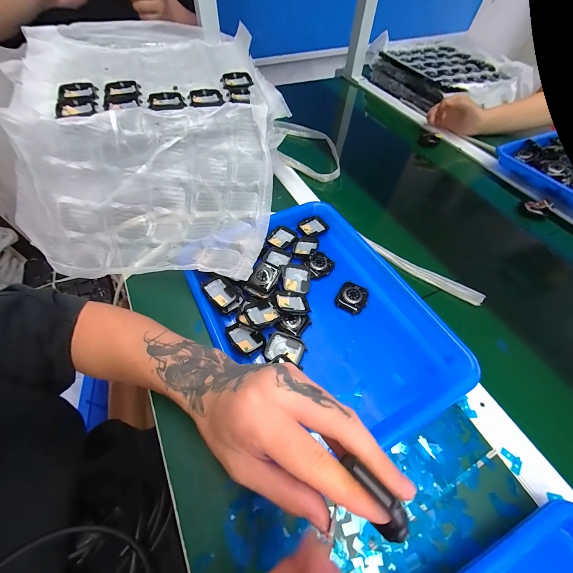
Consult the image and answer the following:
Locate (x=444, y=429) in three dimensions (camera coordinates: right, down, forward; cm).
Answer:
(16.7, 15.0, 26.9)

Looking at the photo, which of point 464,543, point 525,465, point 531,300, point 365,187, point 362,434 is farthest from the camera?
point 365,187

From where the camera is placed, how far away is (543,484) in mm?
246

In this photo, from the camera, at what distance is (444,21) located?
1.29 m

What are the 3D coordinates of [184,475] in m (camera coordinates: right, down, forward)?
(-0.097, 0.181, 0.242)

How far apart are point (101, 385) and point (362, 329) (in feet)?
2.60

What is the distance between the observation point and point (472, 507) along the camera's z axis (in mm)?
236

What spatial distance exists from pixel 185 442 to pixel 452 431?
0.904ft

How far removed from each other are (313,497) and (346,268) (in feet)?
0.93

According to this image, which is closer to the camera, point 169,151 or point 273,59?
point 169,151

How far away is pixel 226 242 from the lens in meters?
0.35

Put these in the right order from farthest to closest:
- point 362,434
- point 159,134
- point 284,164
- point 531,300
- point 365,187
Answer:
1. point 365,187
2. point 531,300
3. point 284,164
4. point 159,134
5. point 362,434

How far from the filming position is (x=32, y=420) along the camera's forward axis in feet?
0.81

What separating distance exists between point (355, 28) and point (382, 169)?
0.72 m

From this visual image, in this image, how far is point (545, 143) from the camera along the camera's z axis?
1.824 ft

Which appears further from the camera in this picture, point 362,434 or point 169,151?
point 169,151

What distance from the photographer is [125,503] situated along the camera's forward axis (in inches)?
11.45

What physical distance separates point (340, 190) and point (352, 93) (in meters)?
0.63

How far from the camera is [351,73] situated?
30.45 inches

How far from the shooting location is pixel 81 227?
379 mm

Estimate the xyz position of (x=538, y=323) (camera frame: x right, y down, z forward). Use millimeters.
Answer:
(818, 120, 836)

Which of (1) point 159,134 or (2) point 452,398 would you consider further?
(1) point 159,134

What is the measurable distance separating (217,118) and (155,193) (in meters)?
0.14
